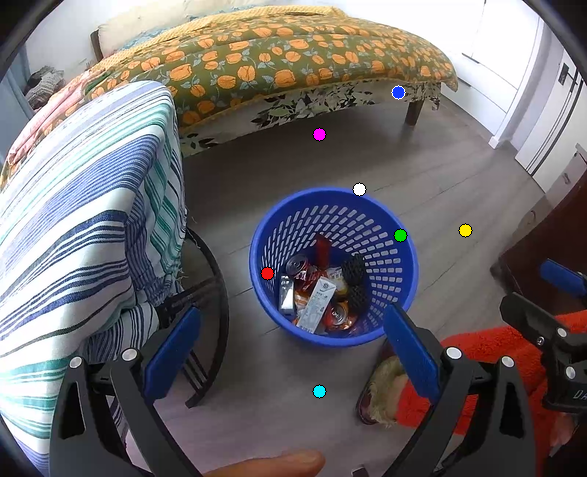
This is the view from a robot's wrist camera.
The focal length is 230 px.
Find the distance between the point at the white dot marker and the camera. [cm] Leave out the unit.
71.5
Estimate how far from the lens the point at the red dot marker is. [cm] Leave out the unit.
40.2
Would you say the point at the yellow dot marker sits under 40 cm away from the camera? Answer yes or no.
No.
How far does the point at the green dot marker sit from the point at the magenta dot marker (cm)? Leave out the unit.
68.4
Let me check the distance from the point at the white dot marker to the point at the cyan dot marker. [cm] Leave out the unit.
61.7
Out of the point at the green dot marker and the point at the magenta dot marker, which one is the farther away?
point at the magenta dot marker
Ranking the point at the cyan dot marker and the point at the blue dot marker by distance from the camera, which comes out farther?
point at the blue dot marker
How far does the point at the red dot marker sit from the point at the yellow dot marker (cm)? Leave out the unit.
73.1
